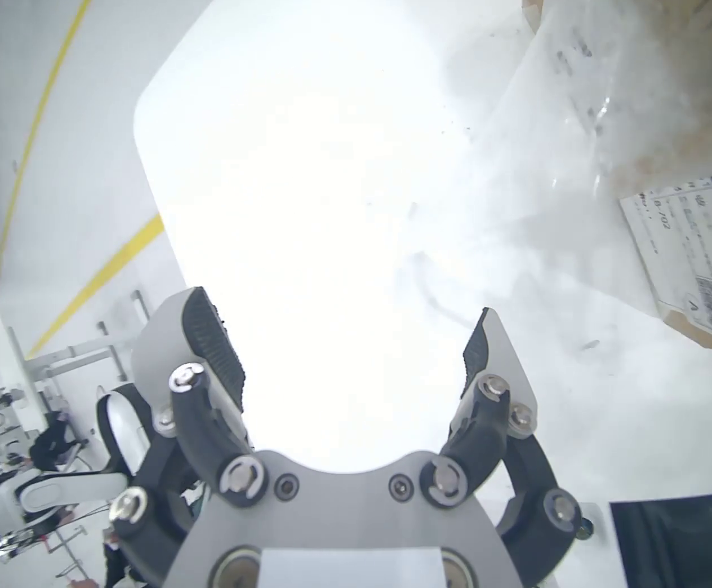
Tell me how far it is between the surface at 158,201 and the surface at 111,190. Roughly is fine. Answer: About 164 cm apart.
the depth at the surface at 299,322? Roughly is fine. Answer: Roughly 31 cm.
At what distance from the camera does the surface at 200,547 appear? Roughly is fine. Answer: Estimated at 5 cm.
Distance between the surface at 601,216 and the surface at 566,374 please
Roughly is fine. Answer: About 12 cm apart.
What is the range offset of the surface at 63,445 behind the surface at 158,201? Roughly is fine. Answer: Just about 201 cm.
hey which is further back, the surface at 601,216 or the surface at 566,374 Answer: The more distant is the surface at 566,374.
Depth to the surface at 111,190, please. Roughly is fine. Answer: Roughly 145 cm.
